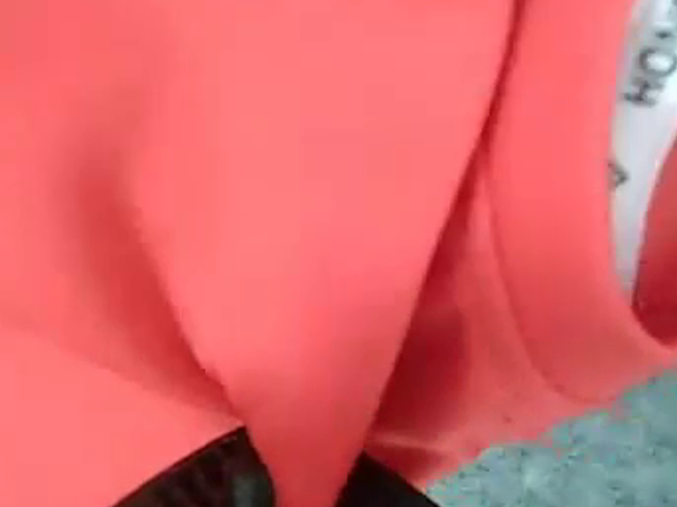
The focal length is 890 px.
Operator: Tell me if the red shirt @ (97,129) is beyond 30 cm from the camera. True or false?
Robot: false
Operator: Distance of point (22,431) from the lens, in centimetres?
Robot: 14.6 cm
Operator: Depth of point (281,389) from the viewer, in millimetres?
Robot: 120 mm
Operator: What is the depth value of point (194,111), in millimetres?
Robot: 114 mm
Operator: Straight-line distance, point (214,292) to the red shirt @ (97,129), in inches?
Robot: 1.0 in
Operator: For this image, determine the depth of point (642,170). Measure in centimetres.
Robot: 10.5 cm
